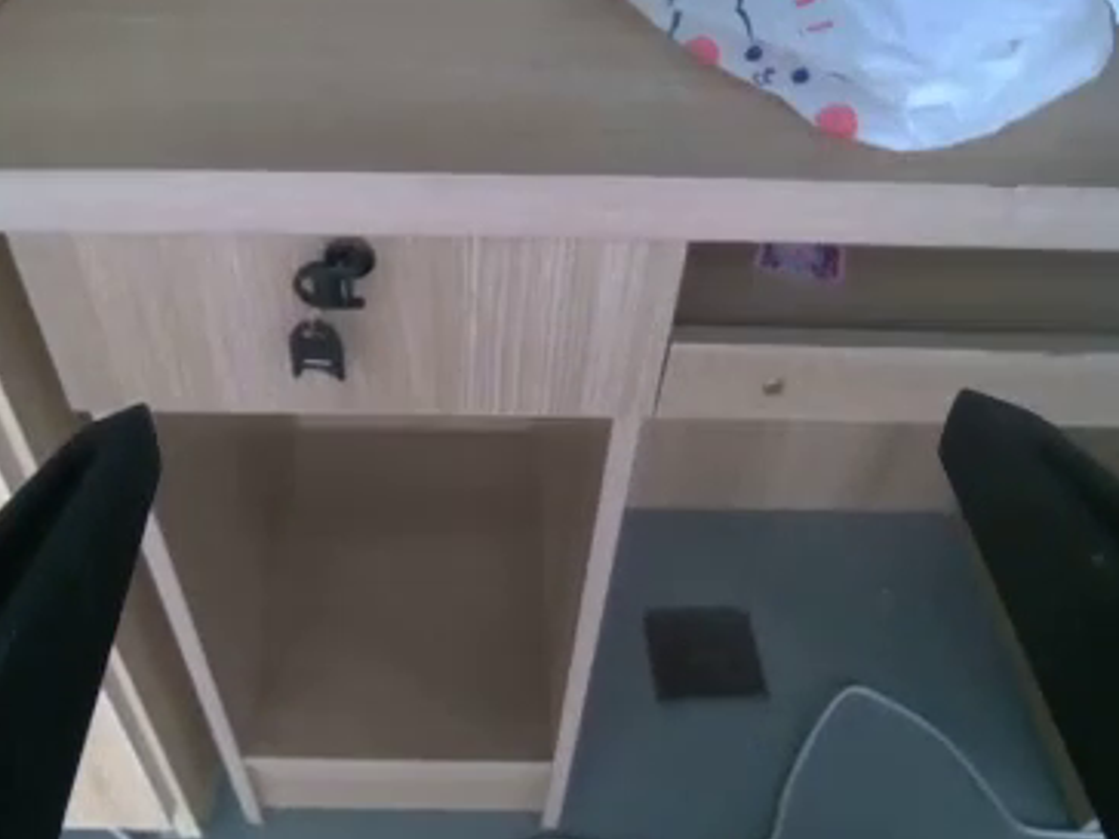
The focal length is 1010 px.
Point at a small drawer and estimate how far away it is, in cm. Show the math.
Position in the image: (502, 324)
Endpoints: (40, 323), (667, 331)
Span in pixels = sqrt((667 - 40)^2 + (331 - 323)^2) = 627 px
Real span ≈ 26.7 cm
Distance = focal length * real span / span in pixels = 1010 * 26.7 / 627 = 43.0 cm
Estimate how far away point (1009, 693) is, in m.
0.930
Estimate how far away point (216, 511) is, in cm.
66.9
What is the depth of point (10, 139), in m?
0.373
